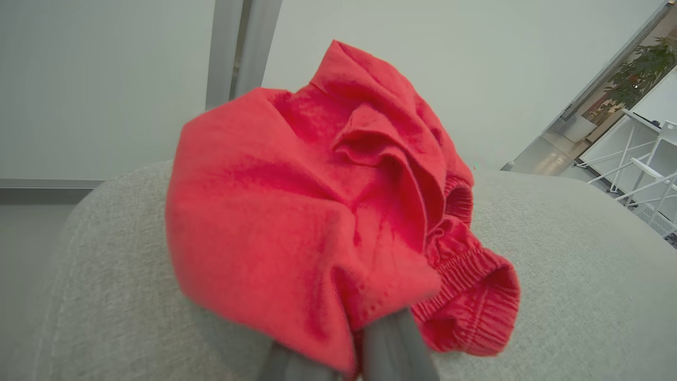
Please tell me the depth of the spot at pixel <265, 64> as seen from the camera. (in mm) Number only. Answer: 419
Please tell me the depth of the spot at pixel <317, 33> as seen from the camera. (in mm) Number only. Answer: 413
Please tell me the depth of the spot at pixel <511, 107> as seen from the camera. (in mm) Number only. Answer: 698
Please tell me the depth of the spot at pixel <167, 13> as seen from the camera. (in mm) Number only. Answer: 324
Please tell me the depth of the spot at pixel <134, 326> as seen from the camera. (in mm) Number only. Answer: 108
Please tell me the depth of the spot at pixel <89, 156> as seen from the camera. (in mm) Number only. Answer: 410
